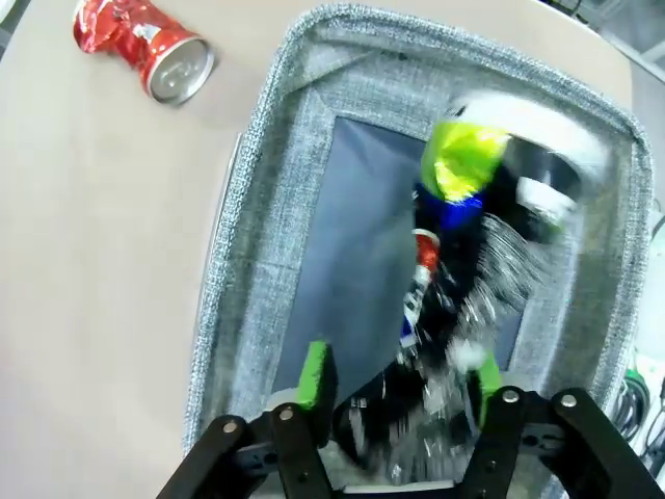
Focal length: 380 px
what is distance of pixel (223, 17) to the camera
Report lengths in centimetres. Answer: 23.6
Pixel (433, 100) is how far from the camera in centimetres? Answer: 21.3
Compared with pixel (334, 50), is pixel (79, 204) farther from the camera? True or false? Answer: true
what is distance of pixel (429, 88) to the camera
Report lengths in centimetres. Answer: 20.9
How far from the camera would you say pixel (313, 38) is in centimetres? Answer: 17.6
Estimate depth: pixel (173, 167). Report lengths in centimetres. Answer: 23.9
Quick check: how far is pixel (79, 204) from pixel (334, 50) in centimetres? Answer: 21.2
